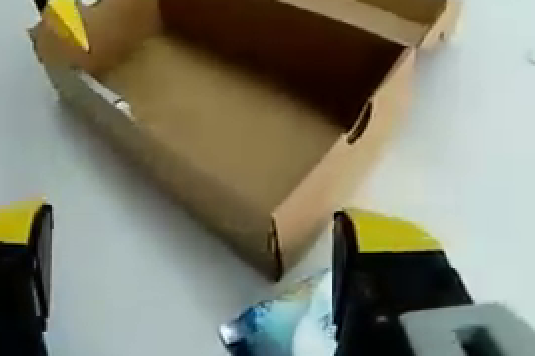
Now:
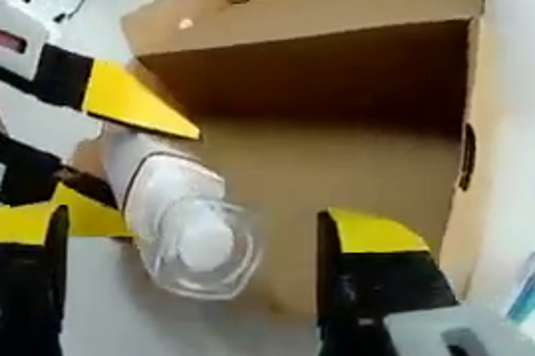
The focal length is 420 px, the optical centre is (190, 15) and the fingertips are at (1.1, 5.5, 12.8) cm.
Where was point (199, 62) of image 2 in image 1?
out of view
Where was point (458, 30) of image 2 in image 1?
[393, 50]
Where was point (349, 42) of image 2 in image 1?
[315, 19]
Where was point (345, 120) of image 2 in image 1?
[269, 74]
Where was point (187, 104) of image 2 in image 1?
[162, 8]
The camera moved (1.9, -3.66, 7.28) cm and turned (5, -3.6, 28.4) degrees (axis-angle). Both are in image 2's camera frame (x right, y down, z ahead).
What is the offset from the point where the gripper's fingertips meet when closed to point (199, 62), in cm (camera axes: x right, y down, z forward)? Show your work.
Match in image 1: out of view, so can't triangulate
Estimated depth: about 32.7 cm
Right of the camera = (x - centre x) * depth / focal length = (199 - 190) * 32.7 / 420 = 0.7 cm
Down from the camera = (y - centre y) * depth / focal length = (62 - 15) * 32.7 / 420 = 3.7 cm
Offset = (right, down, depth) - fingertips = (0.7, 3.7, 32.7) - (1.1, 5.5, 12.8) = (-0.4, -1.8, 19.9) cm
Is that point where the fingertips would close? no
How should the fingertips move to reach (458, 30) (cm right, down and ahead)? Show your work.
Match in image 1: (393, 50)
Lens distortion: too large to triangulate
Estimated depth: about 18.1 cm
Right of the camera: about 13.5 cm
Down from the camera: about 0.8 cm
Offset = (right, down, depth) - fingertips = (13.5, 0.8, 18.1) - (1.1, 5.5, 12.8) = (12.4, -4.7, 5.3) cm
Is that point where the fingertips would close? no
